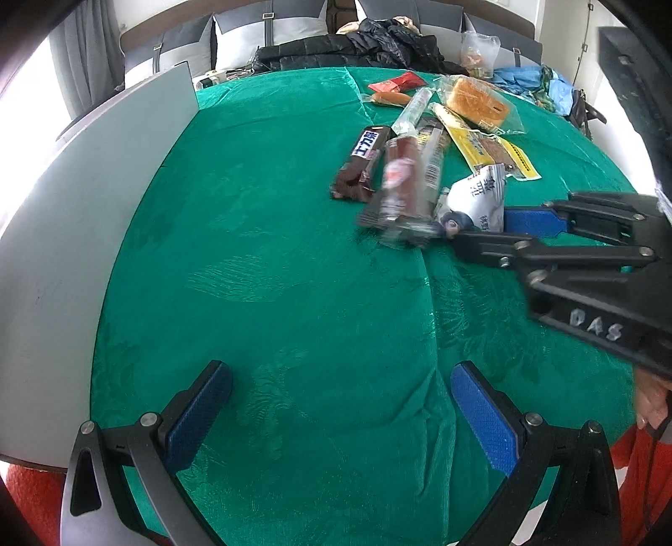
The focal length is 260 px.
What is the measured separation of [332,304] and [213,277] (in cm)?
7.2

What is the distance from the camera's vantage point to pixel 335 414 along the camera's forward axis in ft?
0.337

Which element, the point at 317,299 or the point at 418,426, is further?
the point at 317,299

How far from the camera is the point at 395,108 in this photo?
27.1 centimetres

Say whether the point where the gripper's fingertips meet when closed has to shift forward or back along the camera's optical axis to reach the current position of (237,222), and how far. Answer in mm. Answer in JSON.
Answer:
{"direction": "forward", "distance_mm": 30}

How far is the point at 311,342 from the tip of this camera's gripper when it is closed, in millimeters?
19

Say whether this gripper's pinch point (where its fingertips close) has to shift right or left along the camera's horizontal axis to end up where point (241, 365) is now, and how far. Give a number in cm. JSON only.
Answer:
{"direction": "left", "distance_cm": 4.7}

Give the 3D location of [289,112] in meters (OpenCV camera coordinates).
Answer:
(-0.062, -0.216, 0.262)

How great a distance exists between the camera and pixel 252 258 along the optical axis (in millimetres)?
145

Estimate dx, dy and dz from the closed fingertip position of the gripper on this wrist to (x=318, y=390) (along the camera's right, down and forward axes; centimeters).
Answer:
(-0.9, 1.1, -2.2)

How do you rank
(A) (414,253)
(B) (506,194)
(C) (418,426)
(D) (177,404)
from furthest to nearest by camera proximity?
1. (B) (506,194)
2. (A) (414,253)
3. (C) (418,426)
4. (D) (177,404)

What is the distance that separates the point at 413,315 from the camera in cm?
12.6

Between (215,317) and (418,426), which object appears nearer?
(418,426)

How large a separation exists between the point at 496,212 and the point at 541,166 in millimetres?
202

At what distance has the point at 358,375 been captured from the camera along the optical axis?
11.1 centimetres

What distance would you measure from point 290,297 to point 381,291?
4.7 centimetres

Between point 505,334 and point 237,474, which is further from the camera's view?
point 505,334

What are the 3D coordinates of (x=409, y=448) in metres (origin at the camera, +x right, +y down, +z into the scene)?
(0.030, 0.070, 0.094)

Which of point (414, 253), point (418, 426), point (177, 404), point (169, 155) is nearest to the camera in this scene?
point (177, 404)

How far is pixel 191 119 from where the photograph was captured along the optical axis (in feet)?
0.938

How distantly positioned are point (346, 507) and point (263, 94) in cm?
49.2

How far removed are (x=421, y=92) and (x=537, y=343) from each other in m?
0.311

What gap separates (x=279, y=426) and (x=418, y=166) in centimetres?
17.3

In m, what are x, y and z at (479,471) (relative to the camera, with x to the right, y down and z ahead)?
(0.065, 0.085, 0.084)

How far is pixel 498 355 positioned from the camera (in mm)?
113

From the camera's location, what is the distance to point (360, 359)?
115 mm

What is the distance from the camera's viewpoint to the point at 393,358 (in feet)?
0.377
